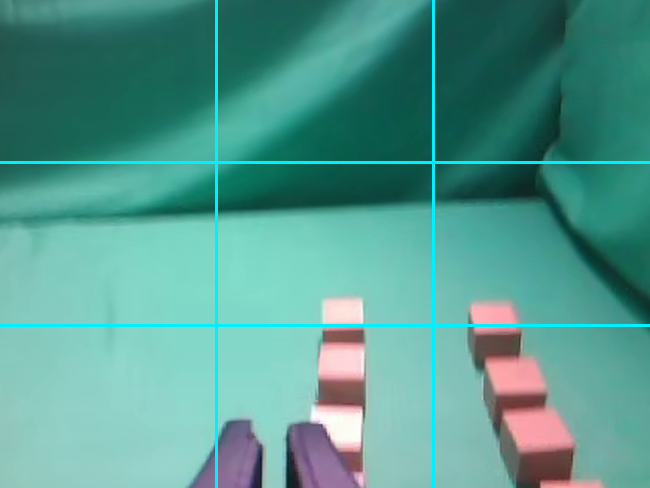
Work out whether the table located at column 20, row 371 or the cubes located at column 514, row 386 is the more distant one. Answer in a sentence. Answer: The table, it's more distant.
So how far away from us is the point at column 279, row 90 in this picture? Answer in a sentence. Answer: It's roughly 64.5 centimetres from the lens.
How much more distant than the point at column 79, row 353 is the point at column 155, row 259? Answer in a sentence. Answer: The point at column 155, row 259 sits 10.8 centimetres further back.
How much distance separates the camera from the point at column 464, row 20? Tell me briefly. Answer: Somewhere near 61.9 centimetres.
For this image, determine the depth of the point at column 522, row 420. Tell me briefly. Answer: 40.3 centimetres from the camera.
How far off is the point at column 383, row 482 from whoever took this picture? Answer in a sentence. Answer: It's roughly 40.4 centimetres from the lens.
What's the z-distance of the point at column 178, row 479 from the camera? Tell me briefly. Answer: About 40.9 centimetres.
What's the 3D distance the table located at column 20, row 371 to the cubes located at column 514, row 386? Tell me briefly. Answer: 32.7 centimetres or so.
